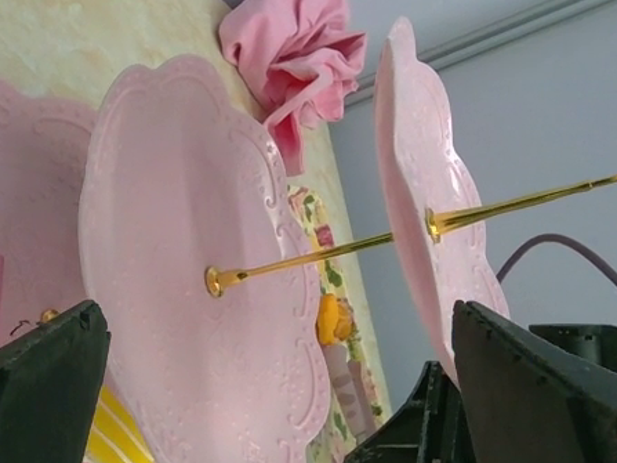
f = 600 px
Suppose the yellow cake slice near [119, 459] stays put and the gripper edges right from the camera's view. Does the gap between them shrink?
A. yes
B. no
B

If you guide a person facing the camera toward the yellow cake slice near [119, 459] by clock directions, with 12 straight ahead, is it closer to 3 o'clock or 9 o'clock?
A. 9 o'clock
B. 3 o'clock
B

